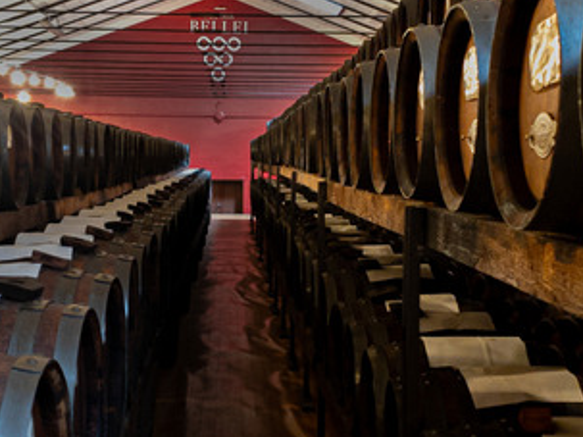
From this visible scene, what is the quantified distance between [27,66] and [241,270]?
15908 mm

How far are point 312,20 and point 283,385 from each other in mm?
18324

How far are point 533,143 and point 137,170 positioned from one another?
965cm

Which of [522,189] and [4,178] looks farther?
[4,178]

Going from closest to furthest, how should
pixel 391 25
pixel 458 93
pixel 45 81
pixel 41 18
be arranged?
1. pixel 458 93
2. pixel 391 25
3. pixel 41 18
4. pixel 45 81

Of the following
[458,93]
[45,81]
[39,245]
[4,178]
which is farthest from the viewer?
[45,81]

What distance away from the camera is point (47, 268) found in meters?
2.99

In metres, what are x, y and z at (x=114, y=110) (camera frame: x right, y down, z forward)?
(-6.09, -3.69, 27.43)

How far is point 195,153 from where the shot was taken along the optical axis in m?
27.1

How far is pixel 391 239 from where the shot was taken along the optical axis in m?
5.58

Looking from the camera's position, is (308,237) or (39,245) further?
(308,237)

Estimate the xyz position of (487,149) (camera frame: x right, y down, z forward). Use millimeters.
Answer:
(399, -141, 1662)

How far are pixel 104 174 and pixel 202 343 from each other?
5.95ft

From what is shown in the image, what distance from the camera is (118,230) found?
4.69 metres

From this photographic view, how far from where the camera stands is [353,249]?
15.5 feet

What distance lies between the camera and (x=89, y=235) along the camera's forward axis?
161 inches

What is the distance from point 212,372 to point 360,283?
2.96m

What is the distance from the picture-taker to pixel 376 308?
338 cm

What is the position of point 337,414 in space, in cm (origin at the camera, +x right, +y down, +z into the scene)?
(22, 94, 384)

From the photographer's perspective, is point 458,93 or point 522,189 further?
point 458,93

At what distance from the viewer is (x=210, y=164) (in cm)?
2681

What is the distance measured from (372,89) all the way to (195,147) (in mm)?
24527

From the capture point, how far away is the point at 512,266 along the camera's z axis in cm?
160
